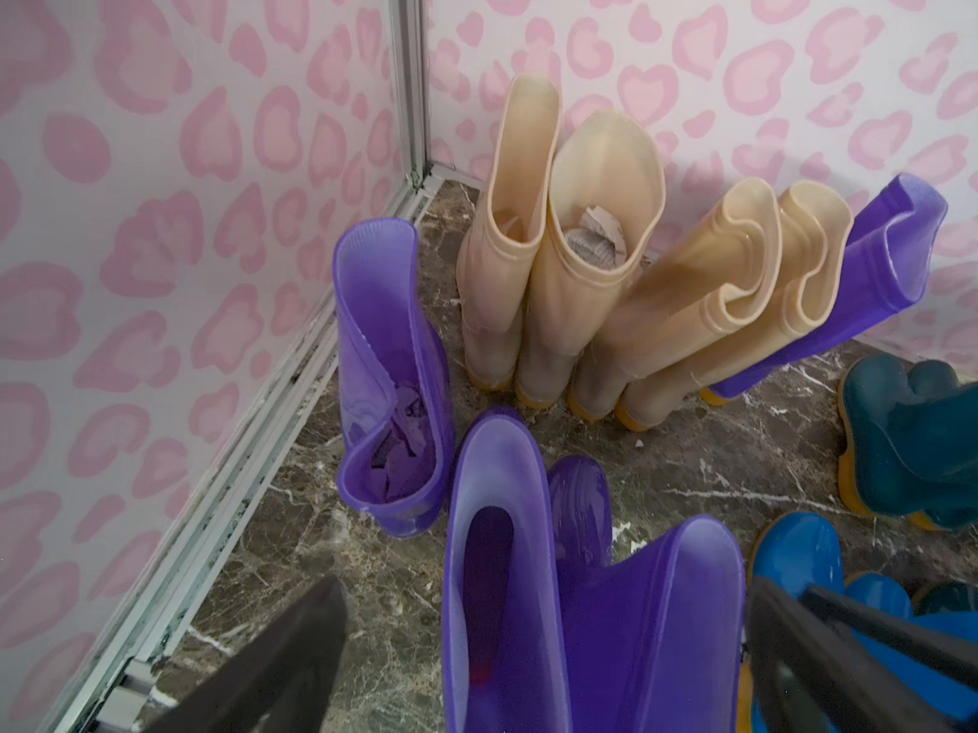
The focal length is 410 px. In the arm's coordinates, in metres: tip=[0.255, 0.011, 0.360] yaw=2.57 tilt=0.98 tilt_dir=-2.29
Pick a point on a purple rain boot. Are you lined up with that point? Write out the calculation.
Purple rain boot: at (655, 609)
Spot straight below the gripper: (461, 601)
Offset right in the picture: about 0.070 m
Offset up in the picture: about -0.004 m
Picture right, in the arm's axes = (cos(yaw), sin(yaw)) = (cos(2.57), sin(2.57)) = (-0.841, 0.541)
Picture up, in the arm's axes = (-sin(yaw), cos(yaw)) = (-0.541, -0.841)
Move = offset right * picture right + offset up * picture up = 0.070 * (-0.841, 0.541) + (-0.004) * (-0.541, -0.841) = (-0.057, 0.041) m
Target = tip + move = (0.255, 0.011) + (-0.057, 0.041) = (0.198, 0.052) m
Length of the move = sqrt((-0.057)^2 + 0.041^2) = 0.070 m
Lined up (within 0.02 m)? 0.070 >= 0.02, so no
